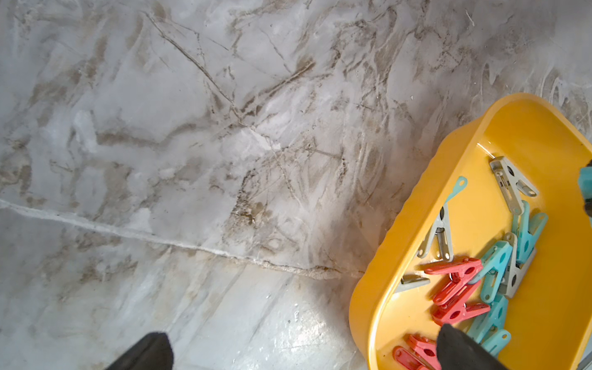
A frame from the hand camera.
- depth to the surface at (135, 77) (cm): 21.4
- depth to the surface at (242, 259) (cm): 22.2
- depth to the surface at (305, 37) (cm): 24.2
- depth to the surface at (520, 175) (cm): 26.9
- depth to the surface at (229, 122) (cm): 22.6
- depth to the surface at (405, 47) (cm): 26.2
